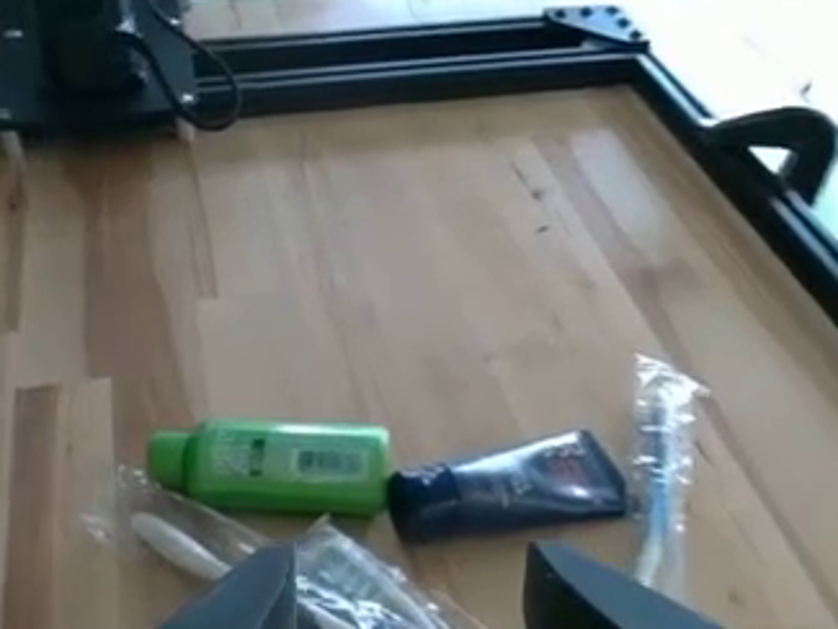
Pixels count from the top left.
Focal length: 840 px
[request] Does the green bottle fall inside a 6 inches radius around the gripper's fingertips? Write 1 for yes and 0 for no.
[reply] 0
[request] Seen from the wrist camera, is moving the green bottle toward the dark blue tube a move to the right or to the left?
[reply] right
[request] Would the gripper's fingertips be past the dark blue tube after a 4 inches push forward? Write 1 for yes and 0 for no.
[reply] 0
